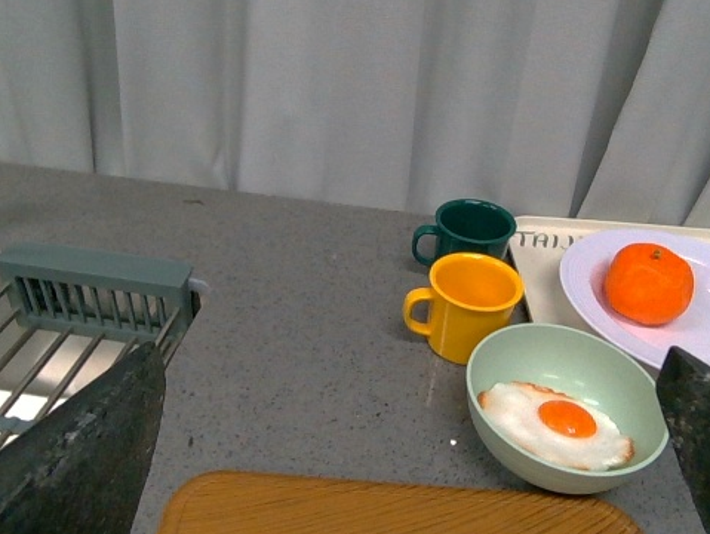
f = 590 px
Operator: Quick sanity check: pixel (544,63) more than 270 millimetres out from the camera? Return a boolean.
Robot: true
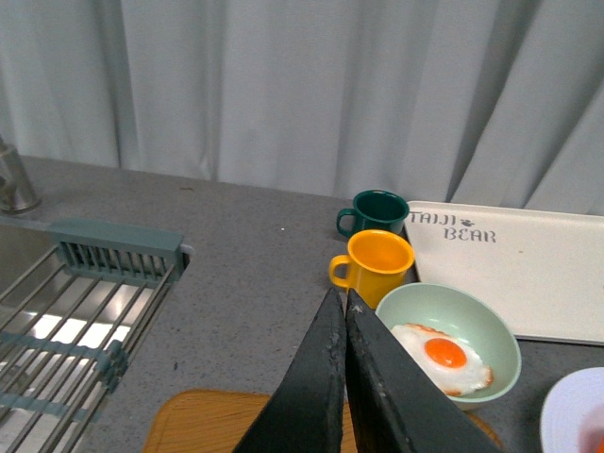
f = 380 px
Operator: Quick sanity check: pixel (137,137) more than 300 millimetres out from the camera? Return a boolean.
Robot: true
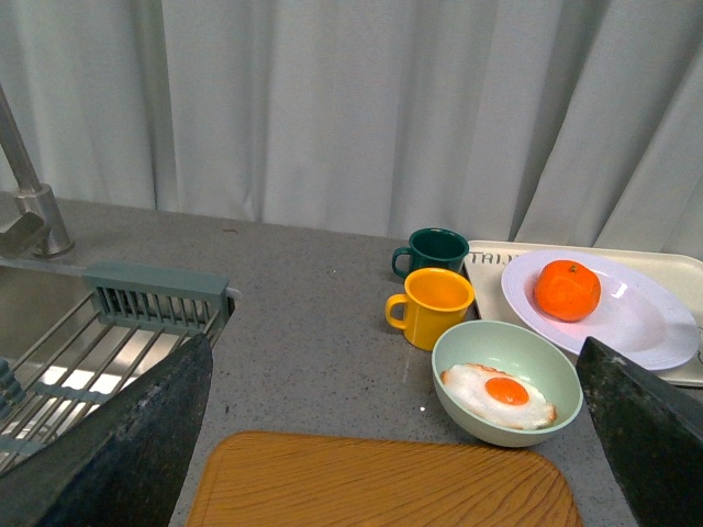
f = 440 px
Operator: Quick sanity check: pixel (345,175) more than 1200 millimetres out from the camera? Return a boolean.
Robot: false
